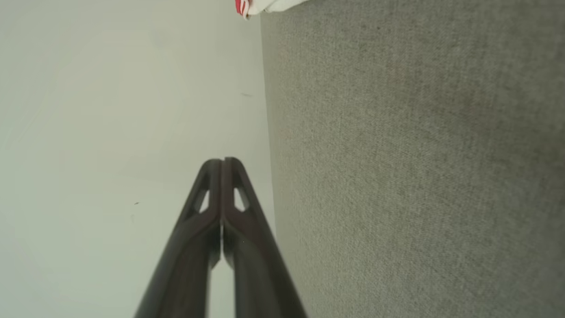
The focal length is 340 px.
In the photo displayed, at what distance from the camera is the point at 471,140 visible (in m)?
0.144

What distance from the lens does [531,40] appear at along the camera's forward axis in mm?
113

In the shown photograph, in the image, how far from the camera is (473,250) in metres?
0.156

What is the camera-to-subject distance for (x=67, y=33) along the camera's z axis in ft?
1.382

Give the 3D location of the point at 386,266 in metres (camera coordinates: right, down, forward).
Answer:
(0.064, 0.067, 0.228)

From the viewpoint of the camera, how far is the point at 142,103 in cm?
49.7

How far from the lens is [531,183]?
0.126m

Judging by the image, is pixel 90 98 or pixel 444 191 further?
pixel 90 98

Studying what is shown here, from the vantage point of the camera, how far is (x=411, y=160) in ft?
0.596

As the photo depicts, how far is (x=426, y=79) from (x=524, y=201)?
0.201 ft

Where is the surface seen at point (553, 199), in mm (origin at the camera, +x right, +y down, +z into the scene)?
(86, 13, 120)

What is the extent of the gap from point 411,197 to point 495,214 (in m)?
0.048

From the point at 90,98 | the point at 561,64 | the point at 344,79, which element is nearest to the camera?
the point at 561,64

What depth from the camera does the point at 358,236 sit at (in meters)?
0.260

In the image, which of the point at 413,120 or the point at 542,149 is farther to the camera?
the point at 413,120

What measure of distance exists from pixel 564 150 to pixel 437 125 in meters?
0.050

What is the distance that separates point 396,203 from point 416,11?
0.103 m

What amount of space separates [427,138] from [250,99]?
42.3cm

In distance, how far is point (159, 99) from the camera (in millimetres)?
505

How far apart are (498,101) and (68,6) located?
1.634 ft

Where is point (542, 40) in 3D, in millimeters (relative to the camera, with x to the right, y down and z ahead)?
(79, -36, 110)

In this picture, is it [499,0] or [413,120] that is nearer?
[499,0]

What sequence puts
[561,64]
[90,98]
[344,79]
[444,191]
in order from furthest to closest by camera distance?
[90,98] > [344,79] > [444,191] > [561,64]
